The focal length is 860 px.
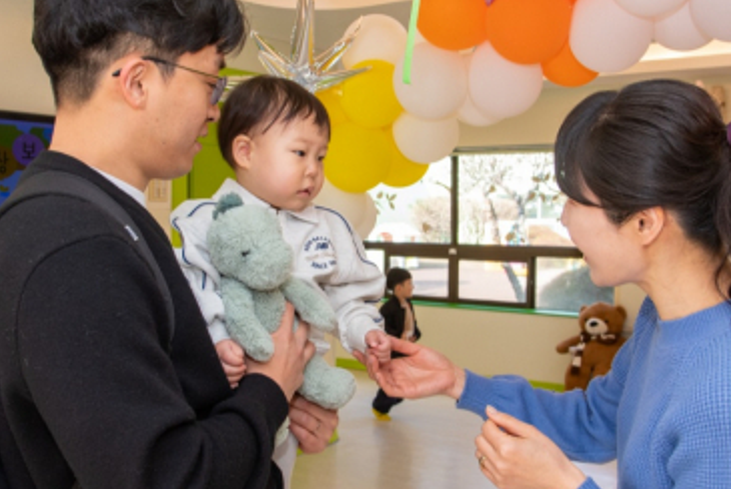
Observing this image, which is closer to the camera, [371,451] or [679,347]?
[679,347]

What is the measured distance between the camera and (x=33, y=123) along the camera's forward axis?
428 cm

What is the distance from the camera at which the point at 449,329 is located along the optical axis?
8000mm

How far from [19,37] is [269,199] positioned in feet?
11.0

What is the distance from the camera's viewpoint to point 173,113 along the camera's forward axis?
112 centimetres

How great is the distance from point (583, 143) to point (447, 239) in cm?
716

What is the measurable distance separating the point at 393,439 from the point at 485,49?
10.9ft

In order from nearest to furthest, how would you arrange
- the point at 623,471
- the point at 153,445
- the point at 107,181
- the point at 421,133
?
1. the point at 153,445
2. the point at 107,181
3. the point at 623,471
4. the point at 421,133

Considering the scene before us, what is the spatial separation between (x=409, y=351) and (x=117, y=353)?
898 mm

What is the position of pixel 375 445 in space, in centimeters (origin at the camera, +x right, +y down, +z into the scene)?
(6, 134, 574)

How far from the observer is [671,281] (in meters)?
1.24

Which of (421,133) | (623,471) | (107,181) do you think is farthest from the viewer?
(421,133)

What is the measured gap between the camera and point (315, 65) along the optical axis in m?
3.55

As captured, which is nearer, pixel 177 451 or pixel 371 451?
pixel 177 451

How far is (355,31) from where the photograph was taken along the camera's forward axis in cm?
388

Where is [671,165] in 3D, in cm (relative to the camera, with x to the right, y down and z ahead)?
(41, -11, 117)

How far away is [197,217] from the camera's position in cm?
154

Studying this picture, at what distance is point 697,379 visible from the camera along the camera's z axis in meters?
1.11

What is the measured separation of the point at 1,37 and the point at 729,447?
4246 mm

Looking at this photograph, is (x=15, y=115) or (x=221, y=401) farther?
(x=15, y=115)

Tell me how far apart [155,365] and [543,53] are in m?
2.54

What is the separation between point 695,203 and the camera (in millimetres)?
1210

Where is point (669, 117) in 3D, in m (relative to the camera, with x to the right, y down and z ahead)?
(0.41, -0.17, 1.17)
